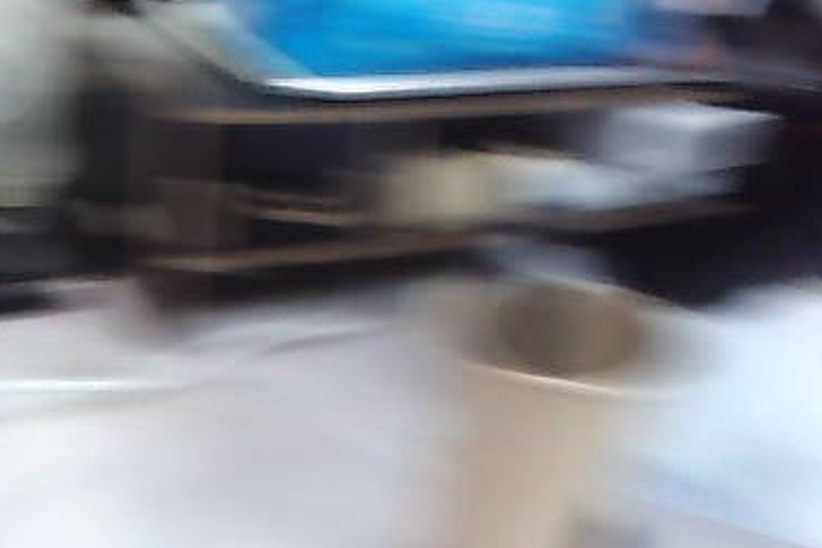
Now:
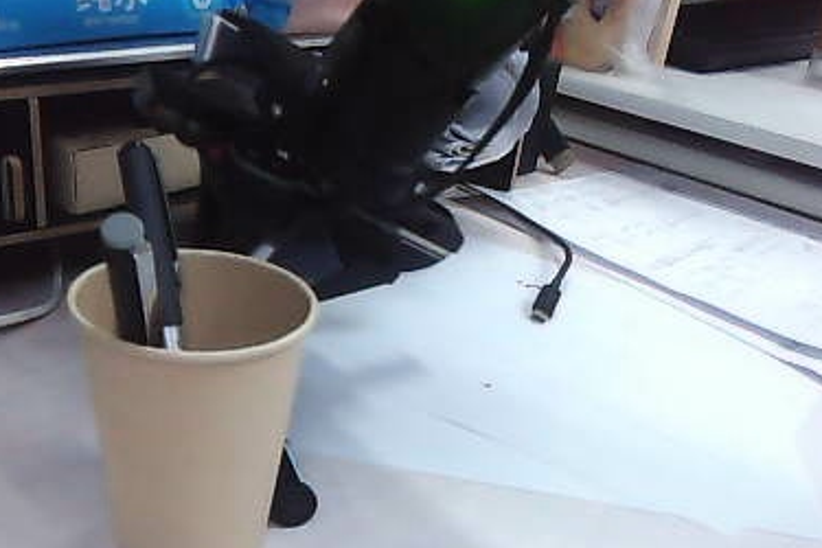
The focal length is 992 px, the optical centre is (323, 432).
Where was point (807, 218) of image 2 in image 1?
out of view
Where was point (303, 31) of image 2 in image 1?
[686, 61]
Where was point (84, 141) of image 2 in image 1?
[446, 161]
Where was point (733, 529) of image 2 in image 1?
out of view
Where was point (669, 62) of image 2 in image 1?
out of view
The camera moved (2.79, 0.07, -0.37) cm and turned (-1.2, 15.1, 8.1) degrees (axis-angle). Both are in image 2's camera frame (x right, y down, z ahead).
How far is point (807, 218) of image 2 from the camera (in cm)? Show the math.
In image 1: out of view, so can't triangulate
Depth ≈ 71.2 cm
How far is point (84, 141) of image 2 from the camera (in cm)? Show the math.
In image 1: (446, 161)
Lens distortion: small
With the camera's turn undone = (446, 161) rotated by (1.2, -15.1, -8.1) degrees = (142, 140)
Shift in x = 142 - 84 = 58 px
Pixels from centre = 142 - 323 = -181 px
Depth = (focal length * move right - pixels from centre * move ahead) / shift = (992 * 2.79 - (-181) * (-0.37)) / 58 = (2767.68 - 66.97) / 58 = 2700.71 / 58 = 46.6 cm
